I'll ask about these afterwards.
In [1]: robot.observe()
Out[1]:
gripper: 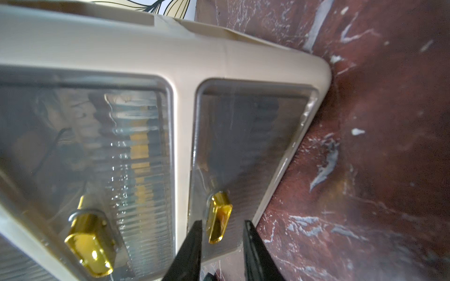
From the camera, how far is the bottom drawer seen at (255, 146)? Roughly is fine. 96 millimeters
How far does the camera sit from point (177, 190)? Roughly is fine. 93 millimeters
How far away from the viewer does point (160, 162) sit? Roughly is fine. 80 millimeters
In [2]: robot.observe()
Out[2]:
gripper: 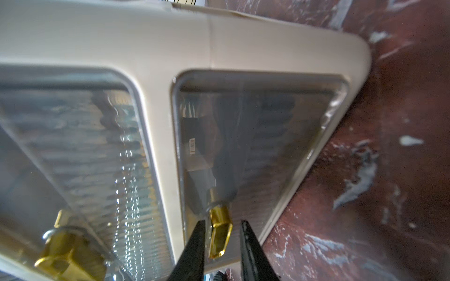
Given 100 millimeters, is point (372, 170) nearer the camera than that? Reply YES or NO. YES
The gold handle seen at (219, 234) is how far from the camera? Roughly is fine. 93 millimeters
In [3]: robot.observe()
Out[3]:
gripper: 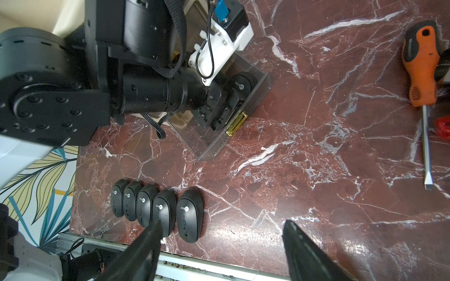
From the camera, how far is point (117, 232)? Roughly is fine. 465 millimeters
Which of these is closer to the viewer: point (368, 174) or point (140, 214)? point (368, 174)
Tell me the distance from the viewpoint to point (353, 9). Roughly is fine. 266 millimeters
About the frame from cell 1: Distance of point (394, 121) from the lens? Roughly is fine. 69 millimeters
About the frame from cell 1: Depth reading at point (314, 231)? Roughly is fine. 110 millimeters
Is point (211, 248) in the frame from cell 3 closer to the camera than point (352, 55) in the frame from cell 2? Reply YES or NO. NO
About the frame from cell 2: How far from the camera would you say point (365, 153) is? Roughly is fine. 71 millimeters
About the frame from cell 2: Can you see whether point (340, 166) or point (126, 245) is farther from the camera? point (126, 245)
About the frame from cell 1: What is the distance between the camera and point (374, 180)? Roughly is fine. 77 millimeters
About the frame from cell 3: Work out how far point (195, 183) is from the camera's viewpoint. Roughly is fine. 363 millimeters
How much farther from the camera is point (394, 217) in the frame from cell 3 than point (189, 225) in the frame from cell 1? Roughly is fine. 95 millimeters
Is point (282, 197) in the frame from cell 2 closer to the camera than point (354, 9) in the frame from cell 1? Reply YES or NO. NO
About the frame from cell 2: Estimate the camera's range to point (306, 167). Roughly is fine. 93 millimeters
